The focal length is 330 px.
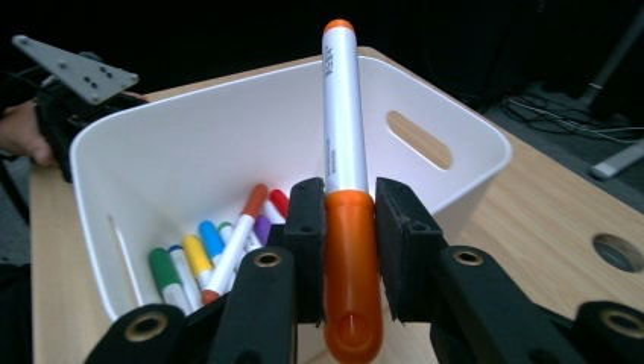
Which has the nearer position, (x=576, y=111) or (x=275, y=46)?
(x=275, y=46)

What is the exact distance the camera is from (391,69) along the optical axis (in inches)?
11.76

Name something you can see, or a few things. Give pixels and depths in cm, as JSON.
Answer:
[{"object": "bin", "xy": [190, 144], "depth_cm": 27.4}, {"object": "marker", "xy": [344, 129], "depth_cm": 12.4}]

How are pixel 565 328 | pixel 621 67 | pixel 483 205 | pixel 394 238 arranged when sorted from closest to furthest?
pixel 565 328, pixel 394 238, pixel 483 205, pixel 621 67

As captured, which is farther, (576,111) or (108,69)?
(576,111)

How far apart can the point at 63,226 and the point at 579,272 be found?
0.53 m

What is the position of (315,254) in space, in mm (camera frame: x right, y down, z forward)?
(-1, 16, 75)

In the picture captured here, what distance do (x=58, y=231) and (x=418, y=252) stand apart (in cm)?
38.3

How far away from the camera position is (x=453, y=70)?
160.4 centimetres

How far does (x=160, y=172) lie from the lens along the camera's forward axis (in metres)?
0.27

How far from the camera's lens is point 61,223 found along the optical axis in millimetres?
335

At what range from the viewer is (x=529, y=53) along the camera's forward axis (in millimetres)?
1659

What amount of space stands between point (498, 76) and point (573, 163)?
534 millimetres

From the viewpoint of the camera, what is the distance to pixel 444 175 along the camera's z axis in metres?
0.29

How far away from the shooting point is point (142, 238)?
0.909ft

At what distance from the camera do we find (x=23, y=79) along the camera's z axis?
30.7 centimetres

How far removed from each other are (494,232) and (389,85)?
0.654ft

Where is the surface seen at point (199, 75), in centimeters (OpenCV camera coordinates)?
(-43.0, -37.9, 116.3)
